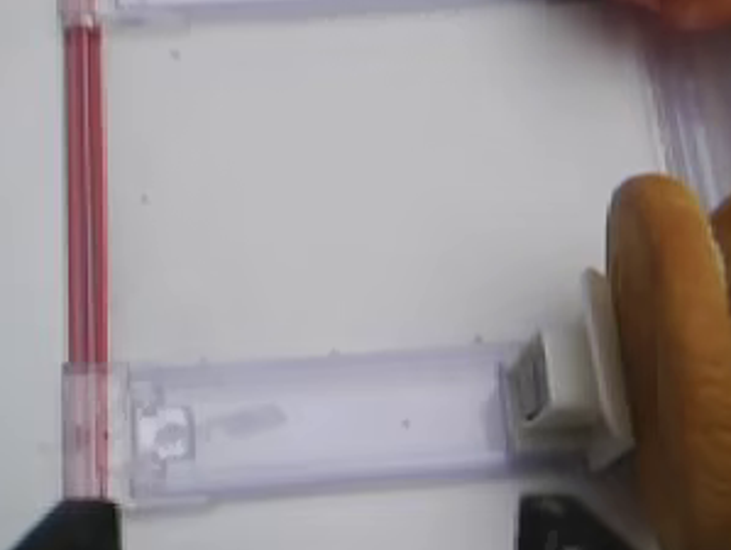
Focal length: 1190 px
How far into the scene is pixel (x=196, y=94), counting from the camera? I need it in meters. 0.338 metres
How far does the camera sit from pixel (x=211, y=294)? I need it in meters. 0.318 metres
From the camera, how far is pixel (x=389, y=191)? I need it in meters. 0.332 metres
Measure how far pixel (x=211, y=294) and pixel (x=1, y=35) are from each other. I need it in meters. 0.100 metres
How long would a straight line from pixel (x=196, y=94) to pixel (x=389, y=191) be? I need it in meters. 0.062 metres
